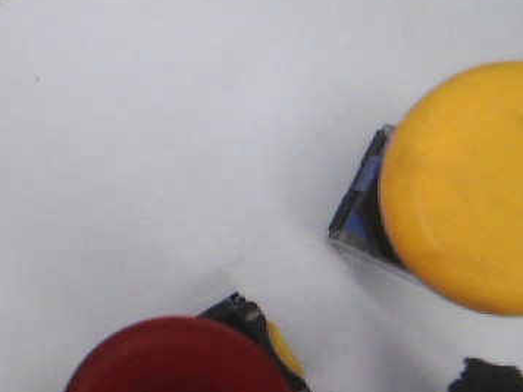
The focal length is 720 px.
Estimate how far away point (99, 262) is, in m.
0.186
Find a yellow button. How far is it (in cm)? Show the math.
Position in the image: (516, 168)
Edge pixels: (514, 62), (514, 313)
Apparent size = 313 - 62 = 251 px
True size ≈ 3.7 cm
Distance from the camera = focal length × true size / apparent size = 720 × 3.7 / 251 = 10.6 cm
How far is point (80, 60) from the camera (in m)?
0.189
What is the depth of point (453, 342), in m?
0.178
